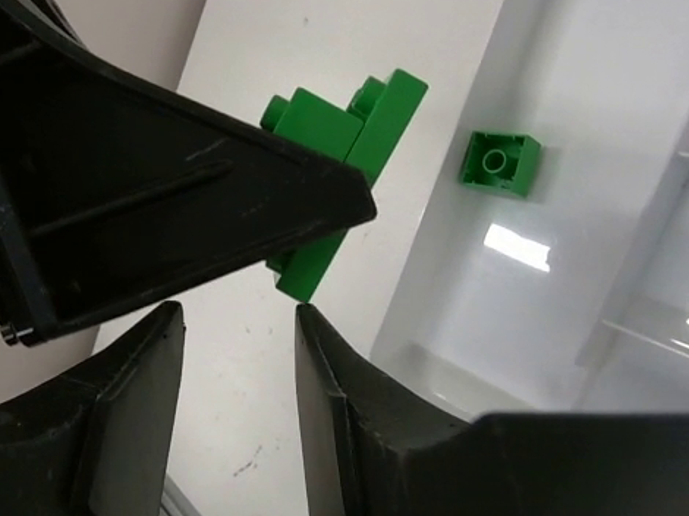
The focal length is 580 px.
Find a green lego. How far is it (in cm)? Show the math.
Pixel: (502, 163)
Edges: (465, 156), (537, 168)
Size in pixels = sqrt((537 - 465)**2 + (168 - 156)**2) = 73 px
Physical size ~ 3.9 cm
Depth = focal length * physical size / size in pixels = 580 * 3.9 / 73 = 31.0 cm
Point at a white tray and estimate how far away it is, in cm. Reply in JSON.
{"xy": [566, 298], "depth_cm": 30.0}
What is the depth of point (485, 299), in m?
0.332
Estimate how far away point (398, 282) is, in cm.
33.3
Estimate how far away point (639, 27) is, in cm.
29.3
